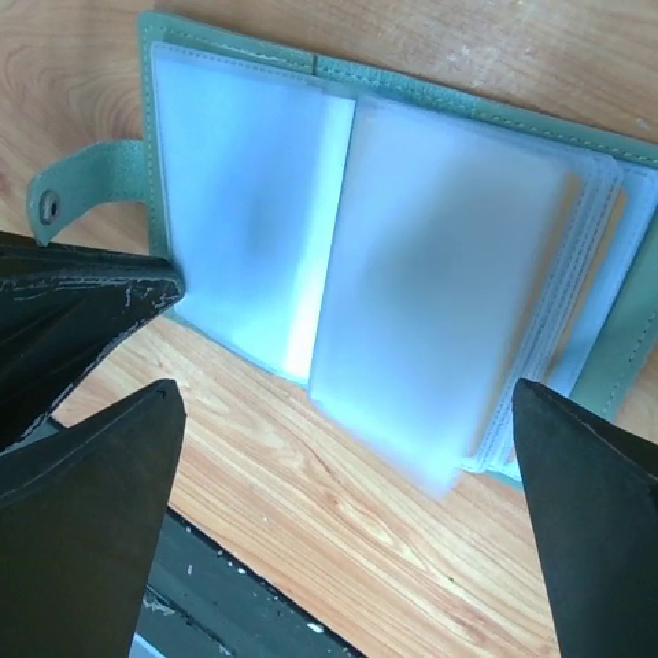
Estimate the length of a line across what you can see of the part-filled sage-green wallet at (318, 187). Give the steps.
Physical span ≈ 16.1 cm
Edge pixels: (143, 93), (643, 362)
Apparent span = √((643 - 143)² + (362 - 93)²) = 568 px
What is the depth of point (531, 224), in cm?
13.4
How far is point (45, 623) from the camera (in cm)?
8.3
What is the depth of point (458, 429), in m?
0.17
